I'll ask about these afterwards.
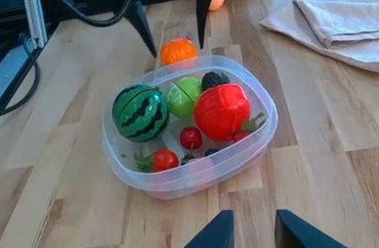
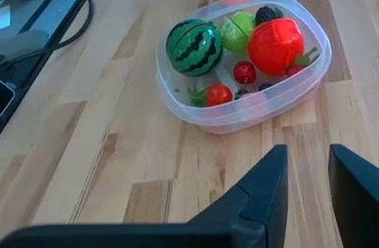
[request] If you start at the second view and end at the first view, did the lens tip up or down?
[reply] up
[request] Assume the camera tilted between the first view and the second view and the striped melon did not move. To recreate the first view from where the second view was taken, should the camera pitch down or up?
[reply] up
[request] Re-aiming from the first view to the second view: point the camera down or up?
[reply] down
